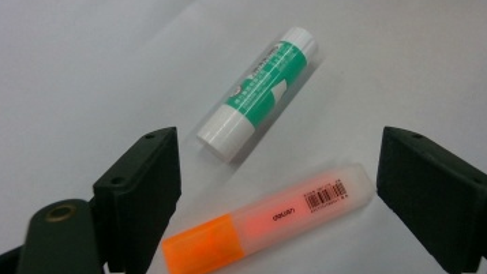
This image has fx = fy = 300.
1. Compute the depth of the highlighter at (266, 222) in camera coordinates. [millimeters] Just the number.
157
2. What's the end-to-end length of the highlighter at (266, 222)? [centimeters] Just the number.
11.7
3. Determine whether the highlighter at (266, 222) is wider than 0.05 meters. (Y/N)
N
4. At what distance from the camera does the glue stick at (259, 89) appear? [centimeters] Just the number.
17.5
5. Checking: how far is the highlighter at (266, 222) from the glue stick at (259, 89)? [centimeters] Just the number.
7.5
